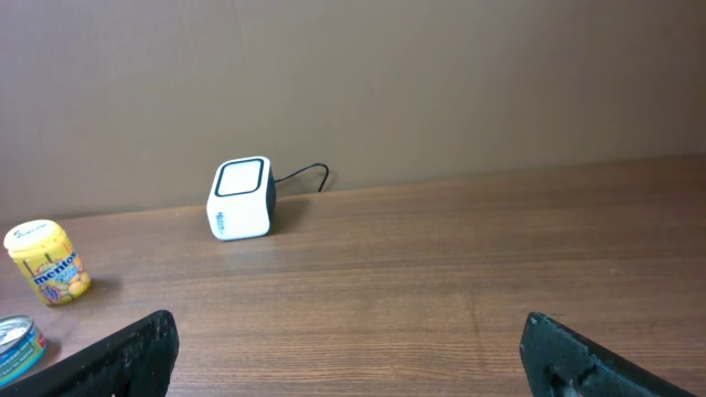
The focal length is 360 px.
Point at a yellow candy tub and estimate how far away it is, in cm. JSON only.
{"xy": [47, 263], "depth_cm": 42.6}
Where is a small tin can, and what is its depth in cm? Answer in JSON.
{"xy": [20, 344], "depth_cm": 34.8}
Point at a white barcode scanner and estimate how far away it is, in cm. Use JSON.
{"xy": [241, 199], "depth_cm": 51.6}
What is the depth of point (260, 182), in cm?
53.8
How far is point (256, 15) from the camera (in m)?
0.545
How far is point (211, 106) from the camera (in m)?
0.613
